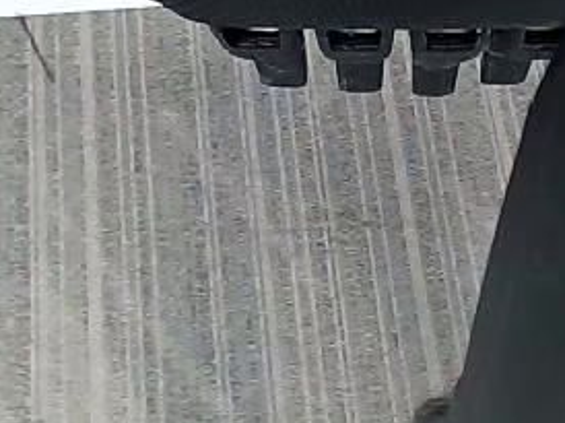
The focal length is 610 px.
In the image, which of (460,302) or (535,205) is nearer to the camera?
(535,205)

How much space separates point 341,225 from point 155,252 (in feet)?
0.599

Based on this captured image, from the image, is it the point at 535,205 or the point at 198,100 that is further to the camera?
the point at 198,100

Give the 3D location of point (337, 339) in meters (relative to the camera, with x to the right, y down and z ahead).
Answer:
(0.054, 0.124, 0.609)

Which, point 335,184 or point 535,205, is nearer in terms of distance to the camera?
point 535,205

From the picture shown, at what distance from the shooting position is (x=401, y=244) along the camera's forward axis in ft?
2.057

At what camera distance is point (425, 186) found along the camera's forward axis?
25.21 inches

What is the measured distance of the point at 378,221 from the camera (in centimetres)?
63.4

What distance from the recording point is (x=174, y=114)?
67.1 centimetres

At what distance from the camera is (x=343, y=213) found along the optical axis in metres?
0.638

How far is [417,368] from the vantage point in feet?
1.965

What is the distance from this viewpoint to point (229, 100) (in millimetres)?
672

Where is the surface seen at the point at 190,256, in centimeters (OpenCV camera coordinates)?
(-8.8, 4.4, 63.5)

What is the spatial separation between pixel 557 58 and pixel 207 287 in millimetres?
582

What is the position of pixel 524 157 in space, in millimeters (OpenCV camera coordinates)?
(26, -6, 62)

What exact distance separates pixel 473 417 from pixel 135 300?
0.584m

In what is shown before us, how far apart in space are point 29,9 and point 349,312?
0.473 meters

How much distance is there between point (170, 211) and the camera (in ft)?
2.122

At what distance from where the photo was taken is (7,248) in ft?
2.114

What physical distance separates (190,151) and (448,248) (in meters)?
0.284

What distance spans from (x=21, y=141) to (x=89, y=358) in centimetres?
22.6
